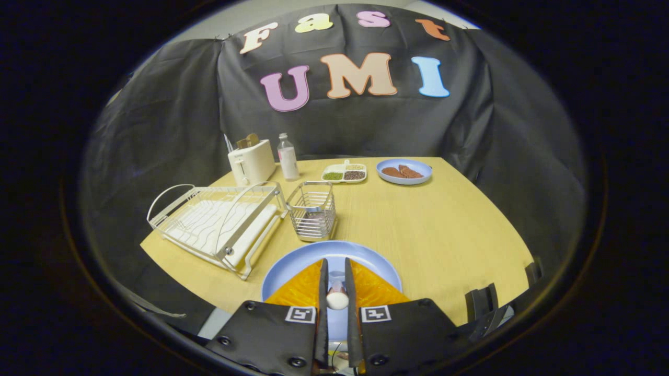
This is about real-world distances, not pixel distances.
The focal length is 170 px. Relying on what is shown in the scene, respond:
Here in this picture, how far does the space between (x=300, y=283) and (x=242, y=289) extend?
25.0 centimetres

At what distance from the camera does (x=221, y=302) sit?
0.664ft

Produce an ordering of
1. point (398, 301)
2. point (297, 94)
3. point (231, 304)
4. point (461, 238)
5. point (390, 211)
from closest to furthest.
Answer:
1. point (398, 301)
2. point (231, 304)
3. point (461, 238)
4. point (390, 211)
5. point (297, 94)

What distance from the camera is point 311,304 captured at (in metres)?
0.075

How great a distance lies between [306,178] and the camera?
0.630 metres

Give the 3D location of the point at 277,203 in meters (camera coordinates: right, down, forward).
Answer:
(-0.169, 0.029, 0.462)

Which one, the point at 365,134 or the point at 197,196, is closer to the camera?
the point at 197,196

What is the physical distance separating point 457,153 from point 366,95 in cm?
55.8

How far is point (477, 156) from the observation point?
0.653 m

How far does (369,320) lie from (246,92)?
118.9cm

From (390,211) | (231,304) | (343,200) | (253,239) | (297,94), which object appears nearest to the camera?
(231,304)

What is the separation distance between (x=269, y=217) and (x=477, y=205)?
0.556m

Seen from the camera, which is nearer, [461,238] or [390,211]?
[461,238]

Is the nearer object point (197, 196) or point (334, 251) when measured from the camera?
point (334, 251)

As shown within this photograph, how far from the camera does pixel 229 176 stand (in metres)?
0.811

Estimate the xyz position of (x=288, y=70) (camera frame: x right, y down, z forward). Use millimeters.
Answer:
(-262, -771, 652)

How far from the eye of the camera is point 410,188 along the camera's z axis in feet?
1.563

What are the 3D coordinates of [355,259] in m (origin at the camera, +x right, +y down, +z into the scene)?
(0.032, 0.130, 0.283)

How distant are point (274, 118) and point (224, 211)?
67.7 centimetres

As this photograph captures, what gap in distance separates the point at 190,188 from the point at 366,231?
979 mm

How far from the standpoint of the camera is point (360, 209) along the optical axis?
16.74 inches

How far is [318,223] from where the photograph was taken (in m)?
0.309

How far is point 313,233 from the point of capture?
32.9cm
